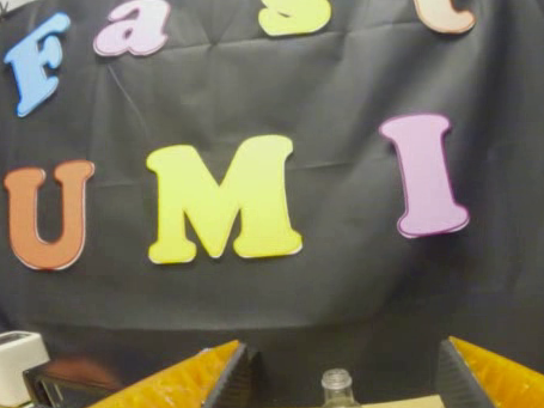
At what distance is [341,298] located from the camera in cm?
77.2

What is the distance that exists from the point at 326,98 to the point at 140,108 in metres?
0.46

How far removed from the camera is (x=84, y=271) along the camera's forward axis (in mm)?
860

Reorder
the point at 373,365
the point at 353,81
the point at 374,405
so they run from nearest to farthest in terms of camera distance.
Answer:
the point at 374,405 < the point at 373,365 < the point at 353,81

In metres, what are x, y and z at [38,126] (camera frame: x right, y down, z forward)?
(-0.665, -0.235, 0.915)

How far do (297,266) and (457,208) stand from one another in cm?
37.1

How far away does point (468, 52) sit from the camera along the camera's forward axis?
78.5 centimetres

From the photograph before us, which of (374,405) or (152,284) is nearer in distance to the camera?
(374,405)

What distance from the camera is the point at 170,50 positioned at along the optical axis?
3.022 ft

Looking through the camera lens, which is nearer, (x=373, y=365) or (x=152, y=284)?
(x=373, y=365)

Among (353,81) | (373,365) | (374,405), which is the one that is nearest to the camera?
(374,405)

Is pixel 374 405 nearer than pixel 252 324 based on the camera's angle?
Yes

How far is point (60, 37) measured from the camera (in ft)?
3.13

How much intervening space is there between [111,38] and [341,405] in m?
1.10

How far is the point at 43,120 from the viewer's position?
916 mm

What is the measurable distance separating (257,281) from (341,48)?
653 mm

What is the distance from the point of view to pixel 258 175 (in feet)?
2.77

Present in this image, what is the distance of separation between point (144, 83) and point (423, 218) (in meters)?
0.78

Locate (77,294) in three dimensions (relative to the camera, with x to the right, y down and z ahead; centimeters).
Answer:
(-49.6, 25.3, 85.1)

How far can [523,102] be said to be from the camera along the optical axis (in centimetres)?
74.6

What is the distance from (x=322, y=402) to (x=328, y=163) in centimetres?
60.3

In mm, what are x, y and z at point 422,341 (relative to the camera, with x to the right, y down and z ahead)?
(314, 342, 736)

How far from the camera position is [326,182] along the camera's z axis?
0.82 metres
